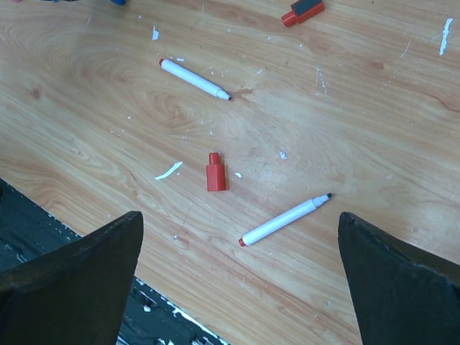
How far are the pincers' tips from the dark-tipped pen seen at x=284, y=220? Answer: 13.2 cm
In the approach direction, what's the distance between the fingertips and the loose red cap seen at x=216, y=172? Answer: 11.0 cm
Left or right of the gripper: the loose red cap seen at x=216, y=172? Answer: left
